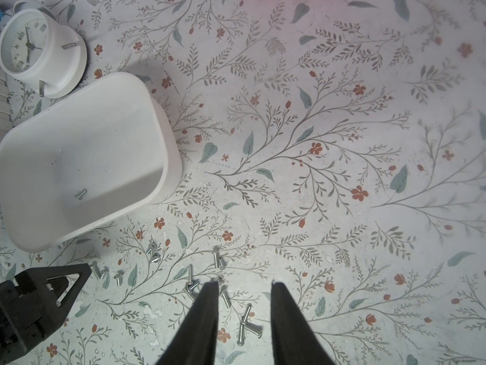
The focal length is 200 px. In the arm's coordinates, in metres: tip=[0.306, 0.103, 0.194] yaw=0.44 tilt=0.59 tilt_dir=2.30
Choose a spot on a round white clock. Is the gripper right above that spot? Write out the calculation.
Round white clock: at (38, 50)
Going straight down, the gripper lands at: (269, 233)
Error right in the image ≈ -0.342 m
Error up in the image ≈ 0.247 m
Image right, in the arm's axes = (cos(yaw), sin(yaw)) = (cos(0.44), sin(0.44)) = (0.905, 0.426)
Image up, in the arm's axes = (-sin(yaw), cos(yaw)) = (-0.426, 0.905)
Move = error right × image right + error up × image up = -0.342 × (0.905, 0.426) + 0.247 × (-0.426, 0.905) = (-0.415, 0.078) m
Target = tip + move = (0.306, 0.103) + (-0.415, 0.078) = (-0.109, 0.181) m
Distance to move = √((-0.415)² + 0.078²) = 0.422 m
Lined up (within 0.02 m)? 0.422 ≥ 0.02, so no
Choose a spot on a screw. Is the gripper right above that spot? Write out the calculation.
Screw: at (241, 331)
Going straight down, the gripper lands at: (269, 233)
Error right in the image ≈ -0.038 m
Error up in the image ≈ -0.119 m
Image right, in the arm's axes = (cos(yaw), sin(yaw)) = (cos(0.44), sin(0.44)) = (0.905, 0.426)
Image up, in the arm's axes = (-sin(yaw), cos(yaw)) = (-0.426, 0.905)
Move = error right × image right + error up × image up = -0.038 × (0.905, 0.426) + (-0.119) × (-0.426, 0.905) = (0.016, -0.124) m
Target = tip + move = (0.306, 0.103) + (0.016, -0.124) = (0.322, -0.021) m
Distance to move = √(0.016² + (-0.124)²) = 0.125 m
Lined up (within 0.02 m)? 0.125 ≥ 0.02, so no
